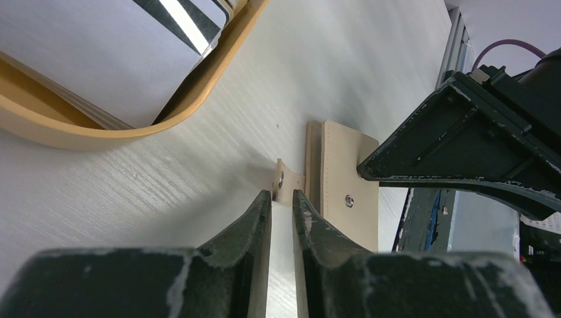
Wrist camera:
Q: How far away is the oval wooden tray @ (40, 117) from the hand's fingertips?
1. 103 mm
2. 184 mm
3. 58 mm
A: 1
